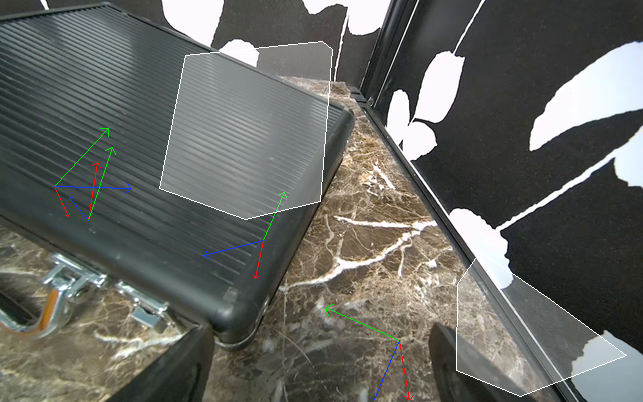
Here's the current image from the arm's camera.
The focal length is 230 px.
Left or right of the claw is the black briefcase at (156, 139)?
left
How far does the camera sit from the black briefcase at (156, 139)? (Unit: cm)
~14.3 cm
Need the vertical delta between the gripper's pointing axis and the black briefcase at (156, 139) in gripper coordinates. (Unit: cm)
up 5.9 cm
